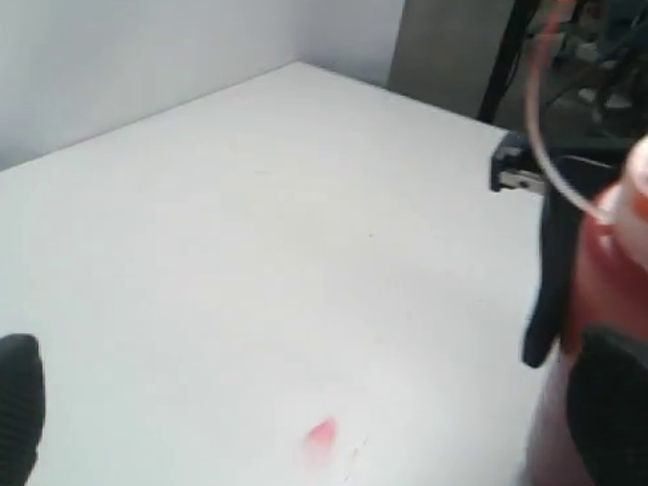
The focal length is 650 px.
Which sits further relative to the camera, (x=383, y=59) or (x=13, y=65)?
(x=383, y=59)

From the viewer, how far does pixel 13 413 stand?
0.09m

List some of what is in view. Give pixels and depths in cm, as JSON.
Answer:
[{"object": "bottle", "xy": [623, 284], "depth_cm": 20.4}]

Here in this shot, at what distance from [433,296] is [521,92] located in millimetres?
3143

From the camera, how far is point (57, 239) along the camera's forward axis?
0.40m

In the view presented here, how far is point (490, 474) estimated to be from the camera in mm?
310

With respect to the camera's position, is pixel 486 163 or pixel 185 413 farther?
pixel 486 163

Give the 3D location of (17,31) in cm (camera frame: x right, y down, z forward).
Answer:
(-20.3, -14.0, 42.7)

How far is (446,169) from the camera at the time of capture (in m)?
0.58

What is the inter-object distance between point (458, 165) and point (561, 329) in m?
0.36

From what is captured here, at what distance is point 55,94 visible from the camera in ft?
1.57

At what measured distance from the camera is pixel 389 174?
553 mm

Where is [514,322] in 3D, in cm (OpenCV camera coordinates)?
(11.8, 4.9, 41.2)

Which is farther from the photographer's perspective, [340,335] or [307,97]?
[307,97]

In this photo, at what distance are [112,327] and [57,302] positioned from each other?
0.04 m

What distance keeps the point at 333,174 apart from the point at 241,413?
26.7 centimetres

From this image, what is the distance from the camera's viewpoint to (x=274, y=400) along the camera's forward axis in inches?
12.76

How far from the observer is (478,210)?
525 millimetres
